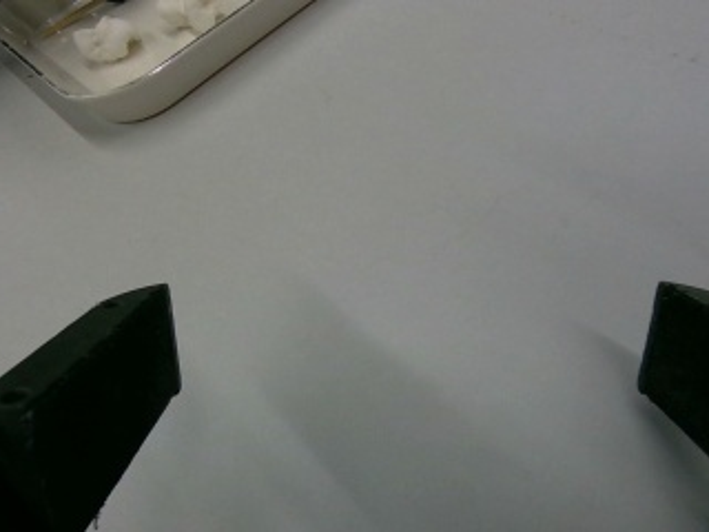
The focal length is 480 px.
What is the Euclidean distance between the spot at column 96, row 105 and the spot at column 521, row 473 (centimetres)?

18.5 centimetres

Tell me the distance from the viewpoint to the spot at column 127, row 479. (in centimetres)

11.2 centimetres

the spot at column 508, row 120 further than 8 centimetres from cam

yes

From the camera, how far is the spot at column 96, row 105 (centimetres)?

18.0 centimetres

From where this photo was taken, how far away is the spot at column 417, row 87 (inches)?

6.6 inches

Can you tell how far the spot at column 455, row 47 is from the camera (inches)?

6.9 inches

